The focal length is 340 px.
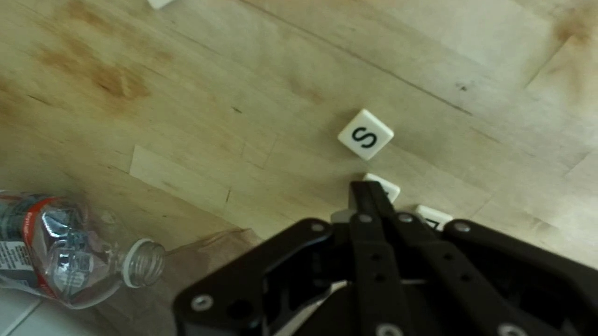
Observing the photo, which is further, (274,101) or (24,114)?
(24,114)

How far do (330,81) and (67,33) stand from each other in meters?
0.13

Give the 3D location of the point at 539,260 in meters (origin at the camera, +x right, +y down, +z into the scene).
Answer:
(0.071, 0.027, 0.102)

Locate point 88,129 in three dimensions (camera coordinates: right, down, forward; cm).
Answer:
(-11.9, -2.2, 19.2)

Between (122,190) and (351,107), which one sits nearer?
(351,107)

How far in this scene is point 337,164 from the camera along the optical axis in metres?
0.17

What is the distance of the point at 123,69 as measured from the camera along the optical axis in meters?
0.17

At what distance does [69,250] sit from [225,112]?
11.8 cm

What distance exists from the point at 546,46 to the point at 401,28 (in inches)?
2.12

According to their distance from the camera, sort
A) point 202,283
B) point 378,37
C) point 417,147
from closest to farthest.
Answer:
point 202,283
point 378,37
point 417,147

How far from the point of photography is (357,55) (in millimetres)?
143

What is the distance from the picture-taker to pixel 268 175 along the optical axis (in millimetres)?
184

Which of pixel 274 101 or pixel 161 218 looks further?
pixel 161 218

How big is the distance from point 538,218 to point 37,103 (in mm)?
268

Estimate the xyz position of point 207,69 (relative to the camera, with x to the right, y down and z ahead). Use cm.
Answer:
(-4.4, -4.7, 15.9)

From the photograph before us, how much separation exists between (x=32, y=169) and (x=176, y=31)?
0.14 m

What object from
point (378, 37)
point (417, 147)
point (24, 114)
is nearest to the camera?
point (378, 37)

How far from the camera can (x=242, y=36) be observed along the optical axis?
0.15m

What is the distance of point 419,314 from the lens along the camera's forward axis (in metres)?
0.08

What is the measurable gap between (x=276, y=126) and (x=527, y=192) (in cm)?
12.2

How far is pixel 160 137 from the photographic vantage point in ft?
0.61

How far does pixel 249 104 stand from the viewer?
6.48 inches

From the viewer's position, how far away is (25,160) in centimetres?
21.4
